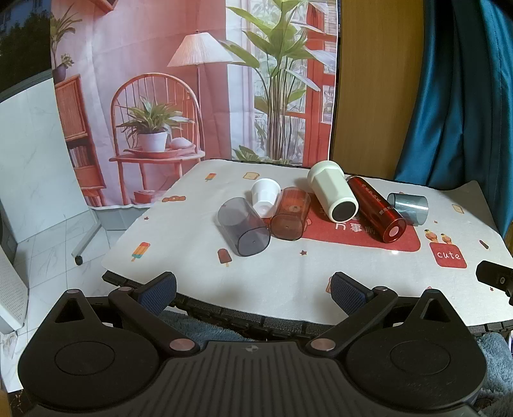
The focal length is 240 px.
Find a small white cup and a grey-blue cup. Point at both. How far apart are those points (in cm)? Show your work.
Small white cup: pixel (265, 198), depth ≈ 46.5 cm
Grey-blue cup: pixel (409, 207), depth ≈ 43.4 cm
Gap in the image plane ≈ 31.2 cm
Depth gap = 46.5 - 43.4 = 3.1 cm
Total distance = √(gap in the image plane² + depth gap²) = √(31.2² + 3.1²) = 31.4 cm
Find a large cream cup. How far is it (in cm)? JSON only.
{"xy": [333, 195], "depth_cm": 44.7}
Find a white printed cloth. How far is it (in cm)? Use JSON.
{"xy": [289, 266], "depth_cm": 38.0}
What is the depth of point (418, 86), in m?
0.47
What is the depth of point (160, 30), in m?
0.59
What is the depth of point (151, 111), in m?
0.79
